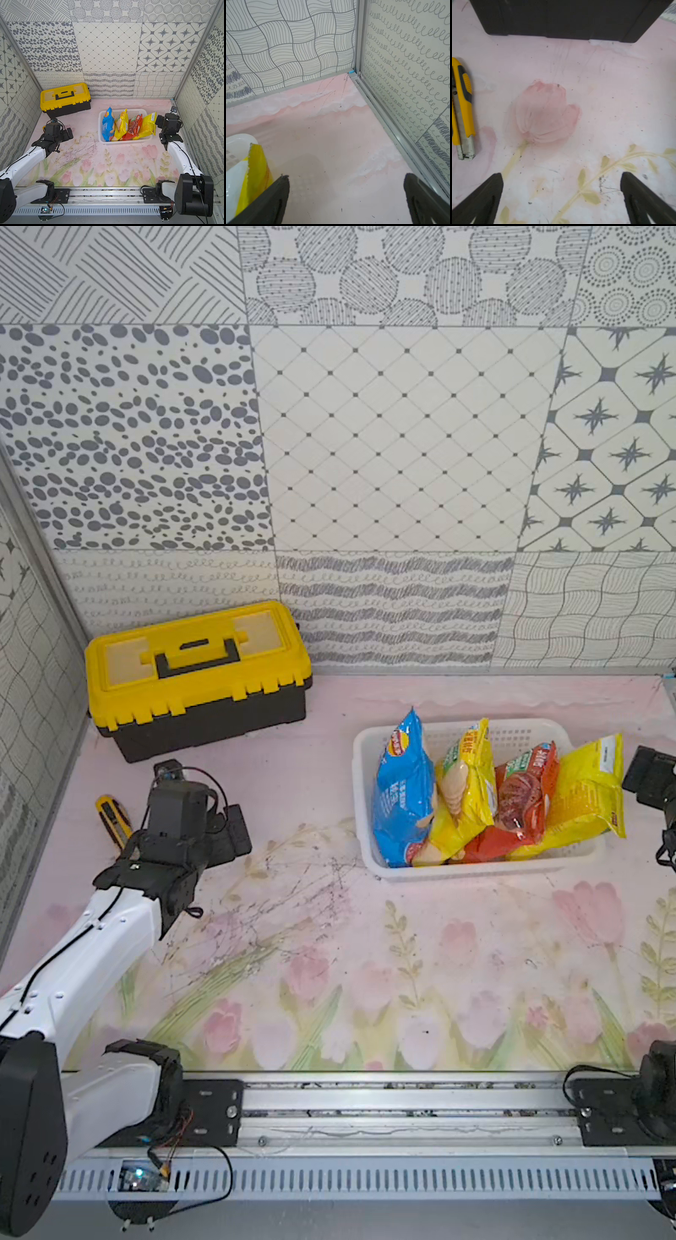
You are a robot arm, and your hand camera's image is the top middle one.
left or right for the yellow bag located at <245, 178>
Confirmed: left.
